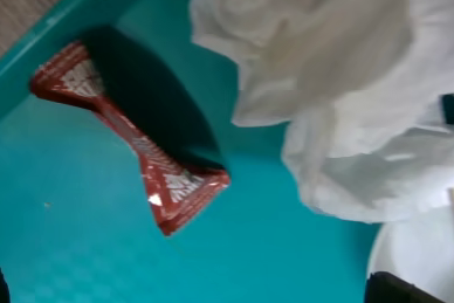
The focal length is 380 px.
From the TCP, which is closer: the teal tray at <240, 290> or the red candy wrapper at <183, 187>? the red candy wrapper
